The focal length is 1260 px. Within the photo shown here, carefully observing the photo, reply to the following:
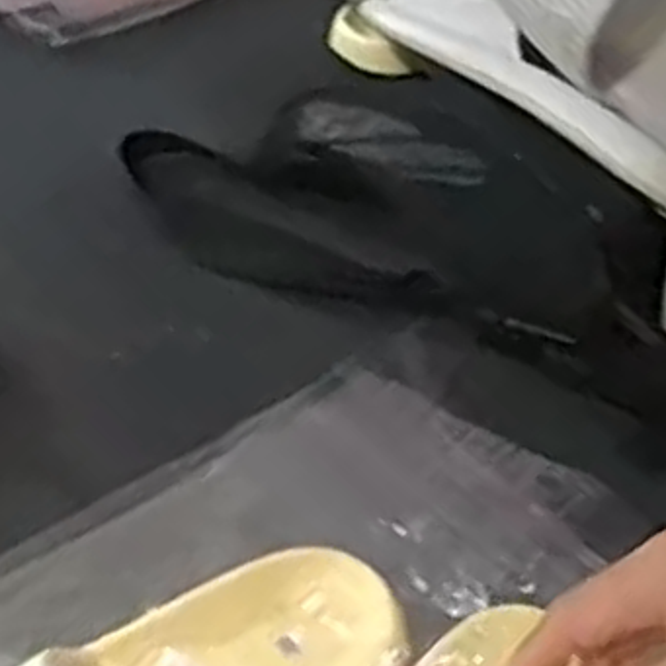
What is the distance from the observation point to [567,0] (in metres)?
0.632

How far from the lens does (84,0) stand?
914 mm

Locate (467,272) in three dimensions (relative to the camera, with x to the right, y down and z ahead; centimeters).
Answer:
(7.2, -3.2, 66.6)

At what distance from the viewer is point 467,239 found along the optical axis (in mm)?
671

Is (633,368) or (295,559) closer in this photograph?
(295,559)

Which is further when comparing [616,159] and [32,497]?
[616,159]

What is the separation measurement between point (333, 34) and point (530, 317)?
331mm

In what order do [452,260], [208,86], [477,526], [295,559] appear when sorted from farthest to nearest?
1. [208,86]
2. [452,260]
3. [477,526]
4. [295,559]

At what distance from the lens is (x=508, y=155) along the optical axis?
675mm

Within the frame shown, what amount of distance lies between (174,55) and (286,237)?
23.7 centimetres

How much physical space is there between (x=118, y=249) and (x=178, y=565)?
25.1 cm

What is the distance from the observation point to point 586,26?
63.7 centimetres

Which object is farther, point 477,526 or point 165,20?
point 165,20

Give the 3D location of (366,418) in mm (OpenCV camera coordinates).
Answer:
(17, 42, 624)

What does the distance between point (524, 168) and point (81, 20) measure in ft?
1.281

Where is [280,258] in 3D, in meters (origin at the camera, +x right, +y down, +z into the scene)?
(-0.030, -0.042, 0.713)

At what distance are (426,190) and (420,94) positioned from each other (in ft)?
0.206

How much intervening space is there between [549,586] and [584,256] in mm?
172

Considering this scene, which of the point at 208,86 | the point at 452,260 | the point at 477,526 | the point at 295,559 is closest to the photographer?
the point at 295,559

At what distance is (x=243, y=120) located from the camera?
0.870 meters

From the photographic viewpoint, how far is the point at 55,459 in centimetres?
59.9

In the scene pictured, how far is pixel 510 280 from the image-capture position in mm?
656

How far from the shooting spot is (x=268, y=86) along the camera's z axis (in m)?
0.875
